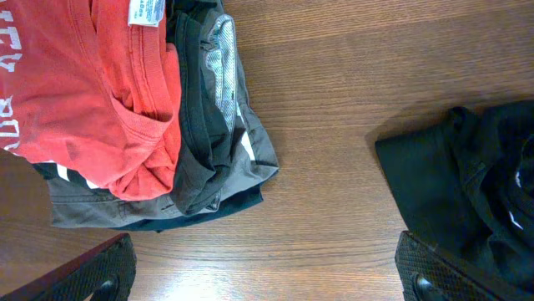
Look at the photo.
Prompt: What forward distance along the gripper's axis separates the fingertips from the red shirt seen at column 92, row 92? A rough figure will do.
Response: 7 in.

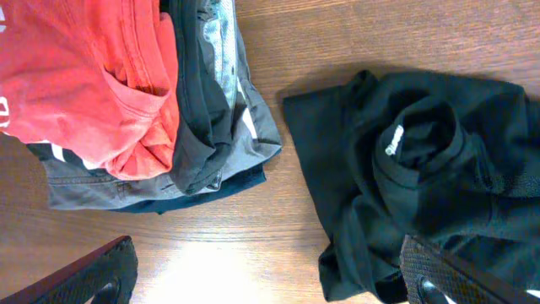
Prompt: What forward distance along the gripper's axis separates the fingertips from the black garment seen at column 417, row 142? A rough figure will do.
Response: 7 in.

